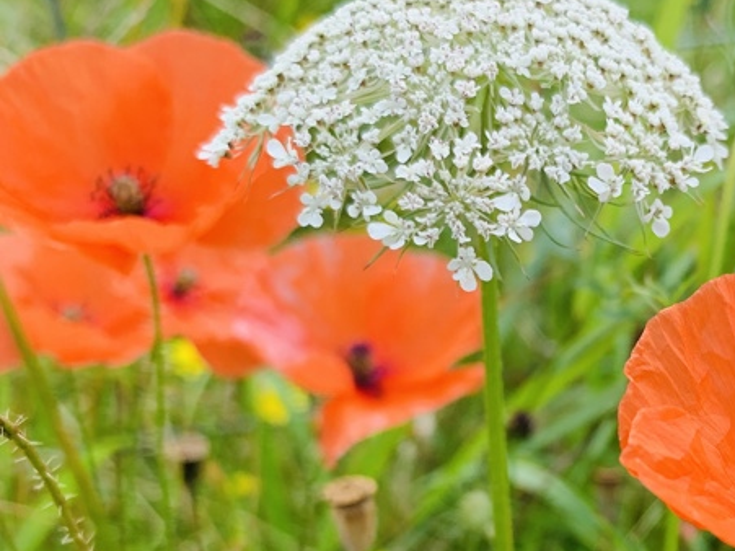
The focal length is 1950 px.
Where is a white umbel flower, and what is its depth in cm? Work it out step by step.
Location: (475, 105)
Opposite edges: (225, 114), (709, 105)
Apparent size = sqrt((709 - 225)^2 + (114 - 105)^2) = 484 px
Actual size: about 6.5 cm
Depth = focal length * actual size / apparent size = 1950 * 6.5 / 484 = 26.2 cm
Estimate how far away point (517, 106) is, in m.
0.257
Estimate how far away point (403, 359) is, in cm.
37.4
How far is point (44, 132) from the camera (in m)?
0.319
